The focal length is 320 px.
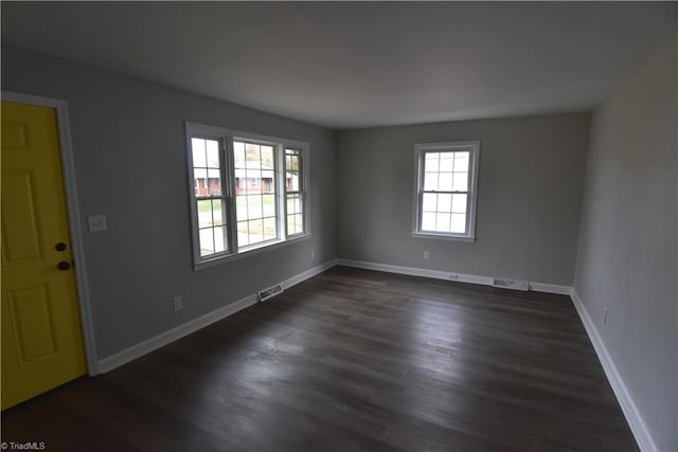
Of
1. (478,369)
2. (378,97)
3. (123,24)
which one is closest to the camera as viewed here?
(123,24)

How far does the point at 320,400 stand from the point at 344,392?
0.65ft

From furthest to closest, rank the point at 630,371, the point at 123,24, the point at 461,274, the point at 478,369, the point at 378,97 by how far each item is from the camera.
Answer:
the point at 461,274 > the point at 378,97 > the point at 478,369 > the point at 630,371 > the point at 123,24

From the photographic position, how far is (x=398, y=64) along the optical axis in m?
2.32

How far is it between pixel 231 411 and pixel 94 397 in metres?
1.04

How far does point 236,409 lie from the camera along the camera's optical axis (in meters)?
2.19

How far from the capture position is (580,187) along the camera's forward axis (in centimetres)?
413

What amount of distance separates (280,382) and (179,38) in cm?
246

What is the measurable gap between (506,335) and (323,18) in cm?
324

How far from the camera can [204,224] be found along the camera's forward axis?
11.2 ft

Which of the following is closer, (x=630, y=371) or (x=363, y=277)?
(x=630, y=371)

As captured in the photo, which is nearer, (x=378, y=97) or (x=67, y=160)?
(x=67, y=160)

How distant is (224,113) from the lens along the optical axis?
3.47 metres

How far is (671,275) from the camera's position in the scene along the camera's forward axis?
1705mm

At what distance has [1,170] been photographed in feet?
6.67

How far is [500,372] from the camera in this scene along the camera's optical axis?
8.62 feet

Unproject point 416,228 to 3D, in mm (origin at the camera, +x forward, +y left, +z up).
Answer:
(5188, -1260, -34)

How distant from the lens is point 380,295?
436 cm

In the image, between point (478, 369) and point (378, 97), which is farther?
point (378, 97)

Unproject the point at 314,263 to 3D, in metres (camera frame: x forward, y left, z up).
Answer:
(5.35, 0.42, -0.62)

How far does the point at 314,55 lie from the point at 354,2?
0.71 metres

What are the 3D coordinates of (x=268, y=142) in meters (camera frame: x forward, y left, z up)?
(4.12, 0.91, 1.08)

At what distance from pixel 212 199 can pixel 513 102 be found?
343 centimetres
